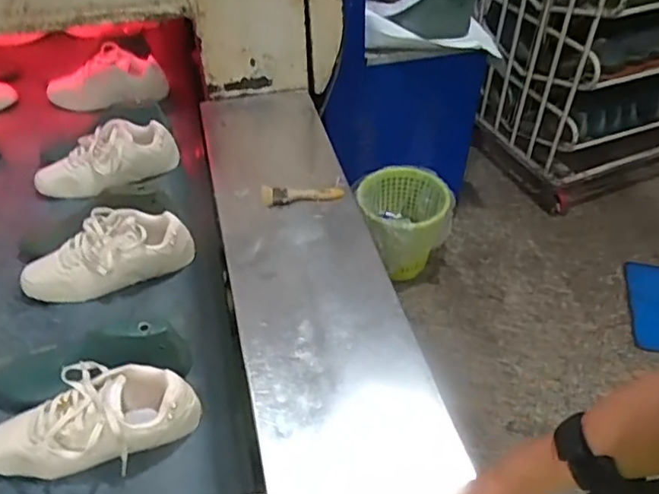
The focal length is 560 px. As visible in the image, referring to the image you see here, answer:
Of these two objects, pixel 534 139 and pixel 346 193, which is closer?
pixel 346 193

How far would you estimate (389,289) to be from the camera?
820 mm

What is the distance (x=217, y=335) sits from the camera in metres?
0.86

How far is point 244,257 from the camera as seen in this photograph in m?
0.87

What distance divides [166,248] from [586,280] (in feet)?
4.51

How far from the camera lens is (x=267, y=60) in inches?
47.39

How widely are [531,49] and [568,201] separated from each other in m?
0.51

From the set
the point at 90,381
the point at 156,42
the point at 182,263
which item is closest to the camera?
the point at 90,381

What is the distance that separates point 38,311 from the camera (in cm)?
85.8

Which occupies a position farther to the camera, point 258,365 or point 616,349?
point 616,349

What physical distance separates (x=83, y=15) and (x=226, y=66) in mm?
275

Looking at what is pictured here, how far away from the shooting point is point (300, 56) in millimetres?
1207

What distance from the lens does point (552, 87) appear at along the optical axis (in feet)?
5.66

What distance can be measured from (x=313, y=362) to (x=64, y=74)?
97.0 cm

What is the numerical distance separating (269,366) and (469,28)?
116.3cm

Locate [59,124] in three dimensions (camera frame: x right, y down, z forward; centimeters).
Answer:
(-56.4, -25.6, 120.0)

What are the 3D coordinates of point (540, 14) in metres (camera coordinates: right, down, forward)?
(0.622, -0.681, 1.673)

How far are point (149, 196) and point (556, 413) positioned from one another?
3.760ft

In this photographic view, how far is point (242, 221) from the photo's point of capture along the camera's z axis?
3.059 feet

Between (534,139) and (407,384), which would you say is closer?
(407,384)

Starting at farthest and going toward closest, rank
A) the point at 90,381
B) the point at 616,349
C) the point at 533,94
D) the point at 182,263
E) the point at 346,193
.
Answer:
1. the point at 533,94
2. the point at 616,349
3. the point at 346,193
4. the point at 182,263
5. the point at 90,381

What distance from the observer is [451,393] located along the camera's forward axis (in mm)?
1466

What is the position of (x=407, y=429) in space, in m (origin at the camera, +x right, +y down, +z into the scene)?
(0.098, 0.231, 0.698)
